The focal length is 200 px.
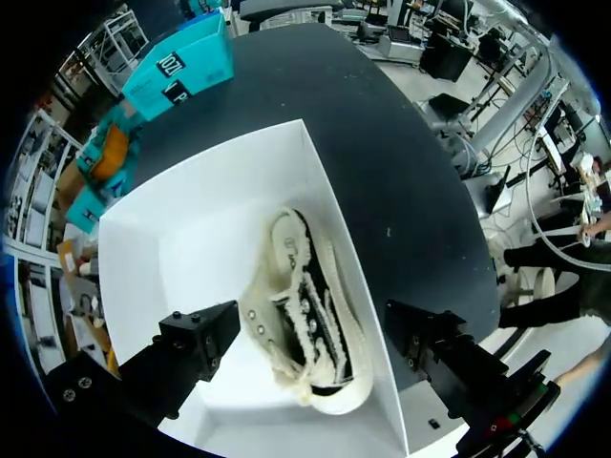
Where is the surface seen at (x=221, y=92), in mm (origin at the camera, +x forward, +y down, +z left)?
(376, -356, 223)

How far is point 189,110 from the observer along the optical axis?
0.367 metres

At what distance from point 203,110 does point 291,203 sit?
343 mm

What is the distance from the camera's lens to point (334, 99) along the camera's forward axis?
35.1 cm

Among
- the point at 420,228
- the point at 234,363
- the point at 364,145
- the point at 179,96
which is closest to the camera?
the point at 234,363

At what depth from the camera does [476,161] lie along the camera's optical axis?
30.56 inches

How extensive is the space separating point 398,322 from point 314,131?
0.338 metres

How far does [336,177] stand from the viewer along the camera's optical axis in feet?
1.012

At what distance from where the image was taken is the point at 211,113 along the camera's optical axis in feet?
1.174

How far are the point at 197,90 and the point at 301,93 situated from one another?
293 mm

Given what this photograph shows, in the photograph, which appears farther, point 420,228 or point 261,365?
point 420,228

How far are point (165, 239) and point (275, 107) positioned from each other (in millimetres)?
332

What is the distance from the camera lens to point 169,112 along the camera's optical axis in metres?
0.374

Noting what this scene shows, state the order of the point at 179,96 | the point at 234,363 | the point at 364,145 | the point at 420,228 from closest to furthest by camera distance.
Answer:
the point at 234,363, the point at 420,228, the point at 364,145, the point at 179,96

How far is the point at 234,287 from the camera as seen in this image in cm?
27.1

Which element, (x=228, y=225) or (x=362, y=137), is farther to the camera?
(x=362, y=137)

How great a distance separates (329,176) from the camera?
309 millimetres

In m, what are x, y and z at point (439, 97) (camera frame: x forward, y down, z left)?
(0.789, -0.792, -0.745)

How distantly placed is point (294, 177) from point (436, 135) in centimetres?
109.2

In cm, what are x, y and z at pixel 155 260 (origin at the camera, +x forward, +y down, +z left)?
(27.1, 4.6, 27.1)

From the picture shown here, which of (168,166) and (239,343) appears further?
(168,166)

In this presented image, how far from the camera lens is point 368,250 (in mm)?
282

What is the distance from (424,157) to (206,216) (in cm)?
39.6
